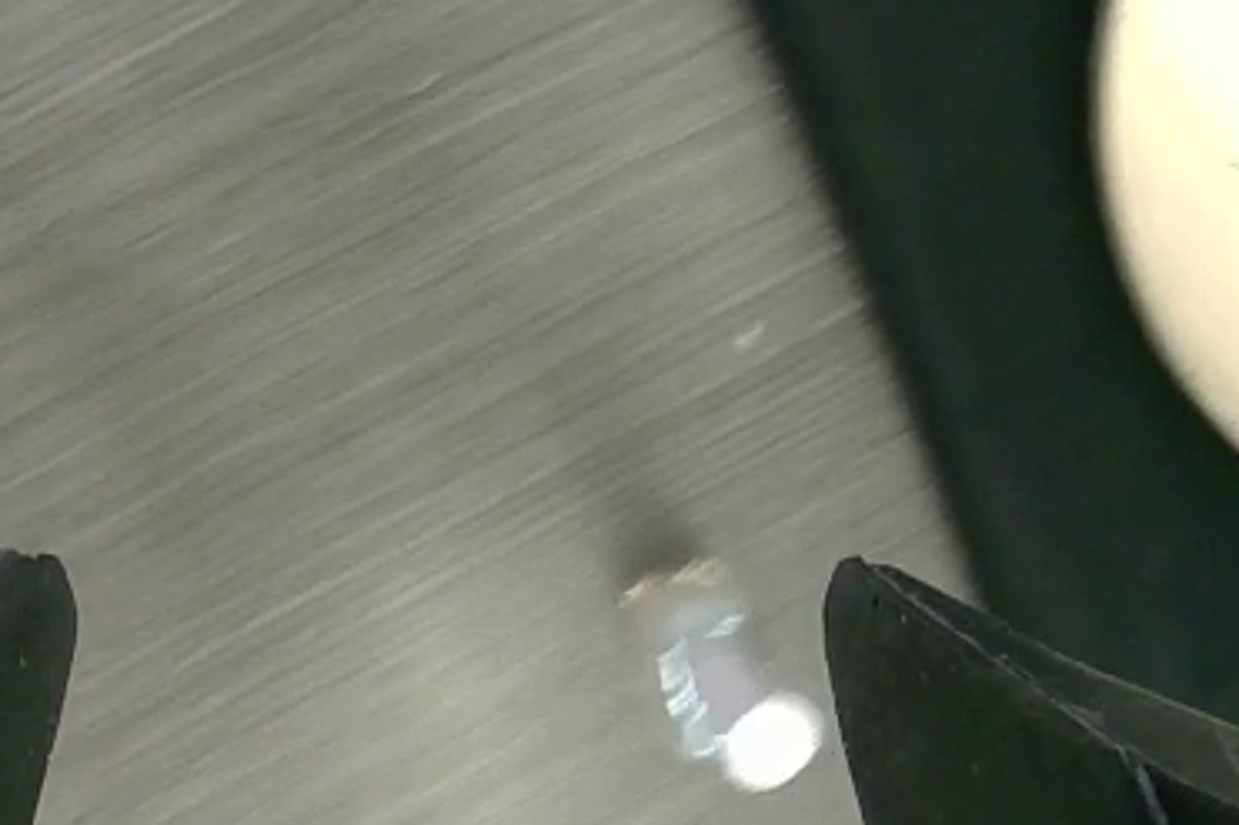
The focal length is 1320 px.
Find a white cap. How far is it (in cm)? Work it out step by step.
Position in the image: (776, 739)
Edge pixels: (732, 782), (810, 704)
Span in the image = sqrt((810 - 732)^2 + (782 - 704)^2) = 110 px
Actual span: about 2.0 cm
Distance from the camera = focal length * actual span / span in the image = 1320 * 2.0 / 110 = 24.0 cm
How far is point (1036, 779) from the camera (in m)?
0.096
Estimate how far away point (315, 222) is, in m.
0.279
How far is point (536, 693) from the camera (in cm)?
29.7
